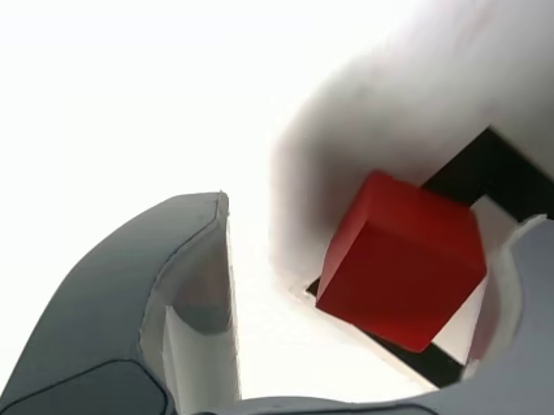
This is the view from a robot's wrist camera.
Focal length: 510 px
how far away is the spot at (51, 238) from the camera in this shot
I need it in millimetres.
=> Looks like 241 millimetres.
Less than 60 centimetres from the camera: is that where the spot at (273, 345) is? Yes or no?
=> Yes
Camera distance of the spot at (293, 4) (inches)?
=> Roughly 6.7 inches.
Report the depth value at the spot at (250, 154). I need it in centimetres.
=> I'd say 19.9 centimetres.
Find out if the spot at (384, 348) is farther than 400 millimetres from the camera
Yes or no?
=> No
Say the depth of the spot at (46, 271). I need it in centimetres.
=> 25.3 centimetres, roughly.
